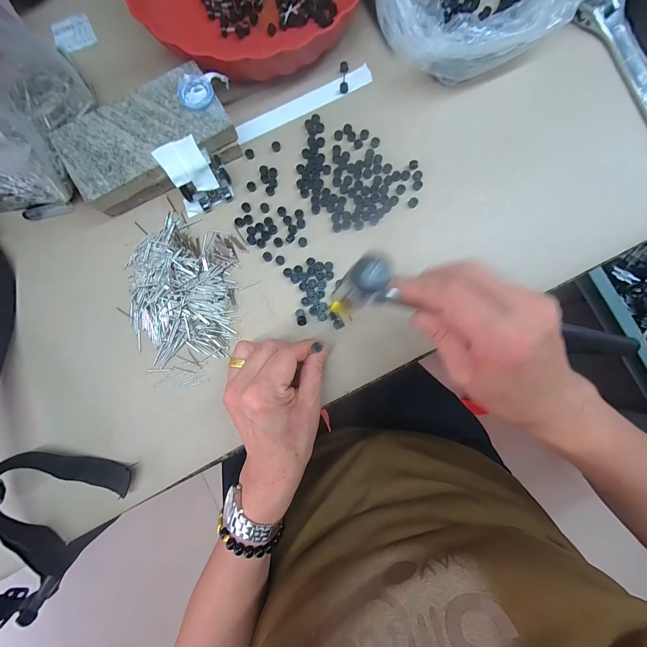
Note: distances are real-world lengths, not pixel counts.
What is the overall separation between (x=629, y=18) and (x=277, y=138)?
395 millimetres

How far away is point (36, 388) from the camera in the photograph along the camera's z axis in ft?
0.888

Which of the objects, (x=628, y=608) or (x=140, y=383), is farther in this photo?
(x=140, y=383)

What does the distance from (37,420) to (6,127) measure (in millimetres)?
245

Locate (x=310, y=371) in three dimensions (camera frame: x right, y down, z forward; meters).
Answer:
(-0.011, 0.041, 0.247)

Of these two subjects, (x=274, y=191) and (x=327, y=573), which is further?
(x=274, y=191)

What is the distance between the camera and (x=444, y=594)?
0.169 metres

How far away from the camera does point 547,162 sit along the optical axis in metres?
0.302

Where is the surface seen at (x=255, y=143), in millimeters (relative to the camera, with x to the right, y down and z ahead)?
(-71, -186, 293)

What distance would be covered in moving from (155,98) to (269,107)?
0.347 ft

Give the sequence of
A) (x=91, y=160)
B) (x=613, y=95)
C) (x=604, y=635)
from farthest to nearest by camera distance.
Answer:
(x=613, y=95) → (x=91, y=160) → (x=604, y=635)

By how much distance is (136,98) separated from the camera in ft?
0.854

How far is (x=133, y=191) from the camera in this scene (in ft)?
0.870

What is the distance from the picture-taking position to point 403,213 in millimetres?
287

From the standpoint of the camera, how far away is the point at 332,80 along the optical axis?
302 mm

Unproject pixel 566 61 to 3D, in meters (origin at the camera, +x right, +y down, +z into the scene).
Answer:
(0.260, -0.280, 0.303)

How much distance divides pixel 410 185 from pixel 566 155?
0.570 feet

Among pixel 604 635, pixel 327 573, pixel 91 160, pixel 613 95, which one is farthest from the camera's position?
pixel 613 95

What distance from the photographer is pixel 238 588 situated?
0.737 feet

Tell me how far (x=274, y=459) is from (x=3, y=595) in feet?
0.993

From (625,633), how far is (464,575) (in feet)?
0.237

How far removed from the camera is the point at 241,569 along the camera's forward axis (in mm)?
223

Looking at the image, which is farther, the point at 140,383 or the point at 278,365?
the point at 140,383
